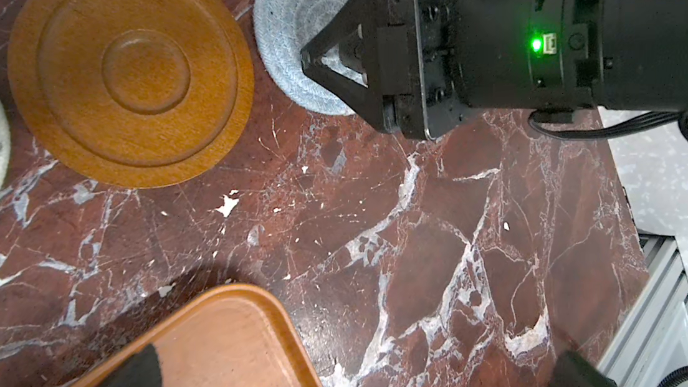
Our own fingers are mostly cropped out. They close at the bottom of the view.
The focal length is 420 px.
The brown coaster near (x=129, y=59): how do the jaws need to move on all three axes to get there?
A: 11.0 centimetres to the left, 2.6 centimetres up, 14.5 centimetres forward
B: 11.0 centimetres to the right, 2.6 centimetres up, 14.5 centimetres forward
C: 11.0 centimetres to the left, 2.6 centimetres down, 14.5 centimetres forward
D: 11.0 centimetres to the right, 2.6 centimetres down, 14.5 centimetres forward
A
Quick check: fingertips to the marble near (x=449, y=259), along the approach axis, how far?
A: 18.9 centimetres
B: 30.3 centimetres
A
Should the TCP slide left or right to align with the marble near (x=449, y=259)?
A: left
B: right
B
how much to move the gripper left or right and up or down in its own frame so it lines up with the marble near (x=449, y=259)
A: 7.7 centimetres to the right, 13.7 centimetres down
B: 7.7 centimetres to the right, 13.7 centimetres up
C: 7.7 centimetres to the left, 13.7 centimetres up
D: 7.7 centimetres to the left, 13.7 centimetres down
A
